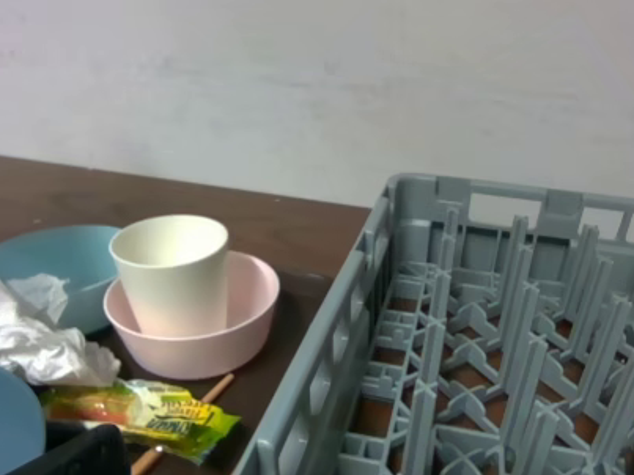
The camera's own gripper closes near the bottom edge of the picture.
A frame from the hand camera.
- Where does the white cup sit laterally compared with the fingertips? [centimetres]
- left 14.2cm
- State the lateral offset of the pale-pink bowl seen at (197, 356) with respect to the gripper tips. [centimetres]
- left 11.1cm
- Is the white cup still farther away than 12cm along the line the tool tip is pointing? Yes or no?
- yes
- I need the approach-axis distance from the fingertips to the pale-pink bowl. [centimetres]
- 20.4cm
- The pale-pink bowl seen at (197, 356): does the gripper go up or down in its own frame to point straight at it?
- down
